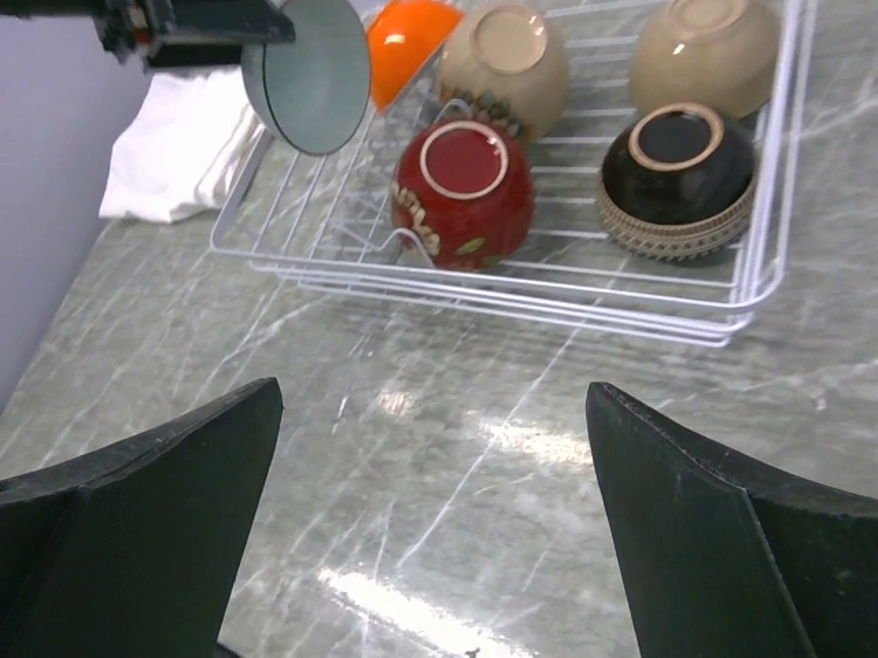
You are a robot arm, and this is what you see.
teleop check: sideways distance from claw to the orange bowl at x=409, y=28?

left: 31 mm

teleop check: sideways distance from claw to the tan bowl at x=504, y=65?

right: 43 mm

How deep is the orange bowl at x=409, y=28 relative to the fingertips, in the gripper's pointing direction?

about 396 mm

Would the tan bowl at x=504, y=65 remain out ahead of the end effector after it moves 200 mm forward?

yes

